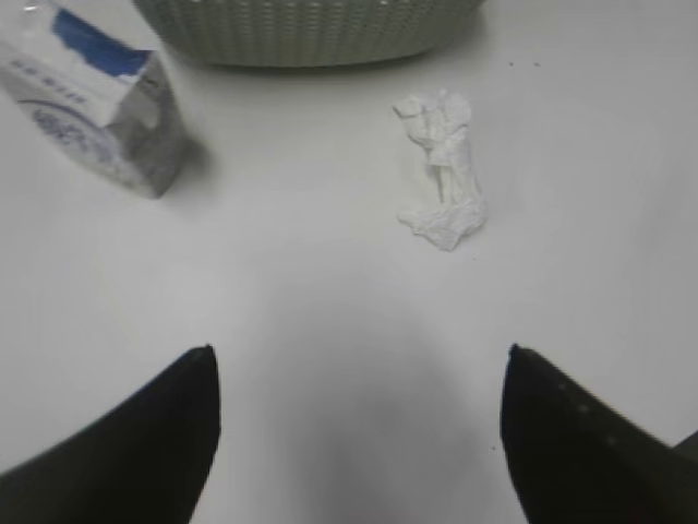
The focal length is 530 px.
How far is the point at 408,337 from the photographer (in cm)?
32.1

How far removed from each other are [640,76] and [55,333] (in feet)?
1.361

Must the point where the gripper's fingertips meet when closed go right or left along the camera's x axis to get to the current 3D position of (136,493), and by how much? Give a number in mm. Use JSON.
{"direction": "left", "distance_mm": 34}

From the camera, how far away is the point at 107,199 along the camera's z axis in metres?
0.316

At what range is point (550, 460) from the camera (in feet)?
0.315

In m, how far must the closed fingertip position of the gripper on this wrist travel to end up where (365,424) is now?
0.199

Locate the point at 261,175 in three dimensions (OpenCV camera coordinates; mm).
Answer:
(-57, -44, 332)

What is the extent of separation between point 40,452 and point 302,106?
246 mm

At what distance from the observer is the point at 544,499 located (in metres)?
0.099

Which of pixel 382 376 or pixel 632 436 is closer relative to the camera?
pixel 632 436

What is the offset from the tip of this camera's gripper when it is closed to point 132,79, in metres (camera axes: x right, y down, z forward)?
(-0.093, -0.102, 0.102)

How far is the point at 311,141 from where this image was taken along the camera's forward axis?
0.341 metres

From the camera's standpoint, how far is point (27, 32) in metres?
0.222

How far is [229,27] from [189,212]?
0.350 feet

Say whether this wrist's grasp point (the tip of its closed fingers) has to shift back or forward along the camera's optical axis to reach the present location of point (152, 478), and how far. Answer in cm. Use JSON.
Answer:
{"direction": "back", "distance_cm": 3.5}

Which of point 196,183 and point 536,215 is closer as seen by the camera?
point 196,183

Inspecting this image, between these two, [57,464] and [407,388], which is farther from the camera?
[407,388]

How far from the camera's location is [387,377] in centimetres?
31.4

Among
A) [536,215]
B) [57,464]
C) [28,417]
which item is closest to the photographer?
[57,464]

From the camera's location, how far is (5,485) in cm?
6.9

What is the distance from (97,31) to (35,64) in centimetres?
2.9

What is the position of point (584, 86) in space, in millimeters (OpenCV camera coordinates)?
(162, -112, 377)

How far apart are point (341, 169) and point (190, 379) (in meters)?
0.251

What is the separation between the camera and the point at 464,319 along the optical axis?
1.077 feet

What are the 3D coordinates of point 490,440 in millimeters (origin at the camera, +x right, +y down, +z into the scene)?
(80, 113, 314)

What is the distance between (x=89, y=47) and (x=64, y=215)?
0.124 metres

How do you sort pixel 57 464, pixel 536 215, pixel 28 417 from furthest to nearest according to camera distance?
pixel 536 215, pixel 28 417, pixel 57 464
